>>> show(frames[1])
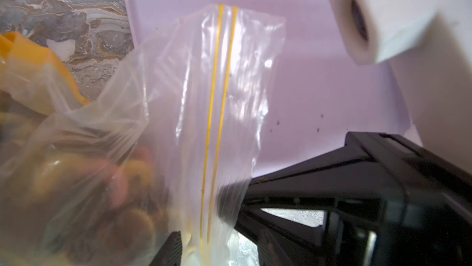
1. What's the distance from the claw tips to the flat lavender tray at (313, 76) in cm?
The flat lavender tray at (313, 76) is 17.4 centimeters away.
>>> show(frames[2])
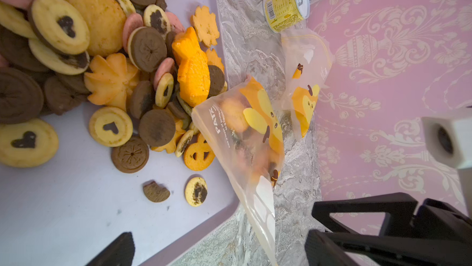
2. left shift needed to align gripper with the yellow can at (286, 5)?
No.
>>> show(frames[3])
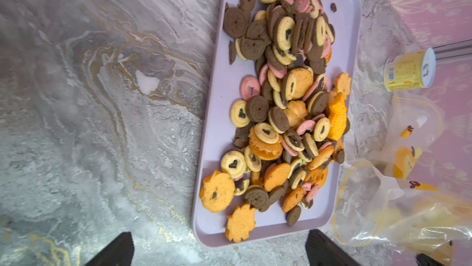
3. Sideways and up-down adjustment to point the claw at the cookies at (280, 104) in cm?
The move is 7.5 centimeters to the right and 1.9 centimeters up.
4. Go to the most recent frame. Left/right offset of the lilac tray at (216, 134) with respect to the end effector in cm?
Approximately 0.5 centimeters to the left.
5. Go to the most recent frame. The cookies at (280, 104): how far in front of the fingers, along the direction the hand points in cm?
15.9 centimeters or so.
